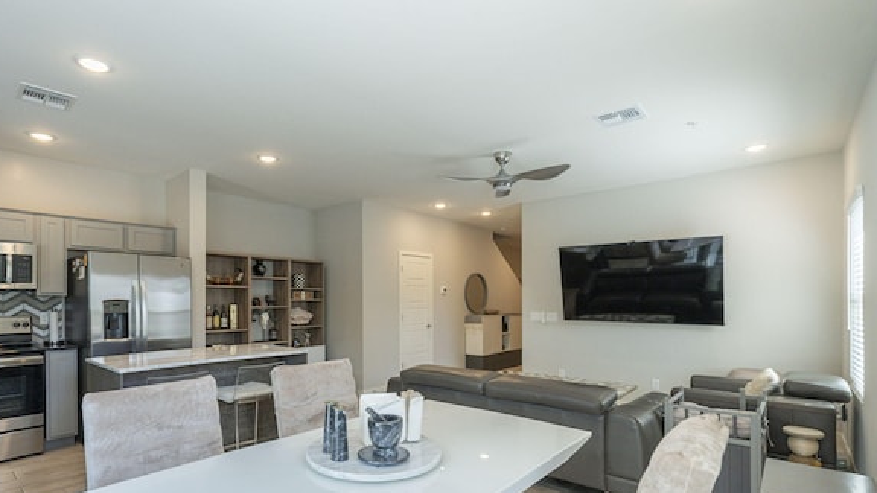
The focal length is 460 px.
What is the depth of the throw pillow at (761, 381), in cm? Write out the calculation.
Endpoints: (746, 395), (777, 372)
Real size ≈ 28.2 cm
Size in pixels = √((777 - 746)² + (395 - 372)²) = 39 px
Distance = focal length · real size / size in pixels = 460 · 28.2 / 39 = 332.6 cm
